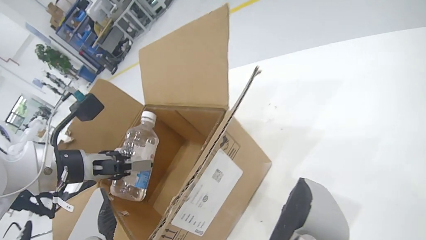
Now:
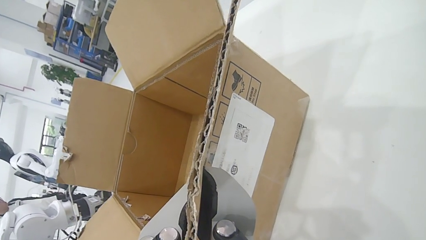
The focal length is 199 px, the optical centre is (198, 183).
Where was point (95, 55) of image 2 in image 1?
[96, 53]
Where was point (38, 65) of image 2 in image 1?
[34, 42]
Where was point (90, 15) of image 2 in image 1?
[105, 16]
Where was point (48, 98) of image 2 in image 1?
[31, 77]
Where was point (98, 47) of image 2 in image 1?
[103, 47]
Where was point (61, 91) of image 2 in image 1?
[48, 74]
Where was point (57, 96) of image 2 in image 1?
[42, 78]
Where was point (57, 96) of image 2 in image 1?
[41, 78]
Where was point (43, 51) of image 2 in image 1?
[44, 31]
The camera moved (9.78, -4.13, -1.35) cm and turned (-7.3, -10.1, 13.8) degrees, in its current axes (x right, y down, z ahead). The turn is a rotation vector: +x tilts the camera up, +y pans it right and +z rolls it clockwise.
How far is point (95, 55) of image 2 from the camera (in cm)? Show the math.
Match in image 1: (96, 53)
Lens distortion: too large to triangulate
Depth ≈ 446.5 cm
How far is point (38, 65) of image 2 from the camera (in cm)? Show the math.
Match in image 1: (34, 42)
Lens distortion: too large to triangulate
Depth ≈ 480.2 cm
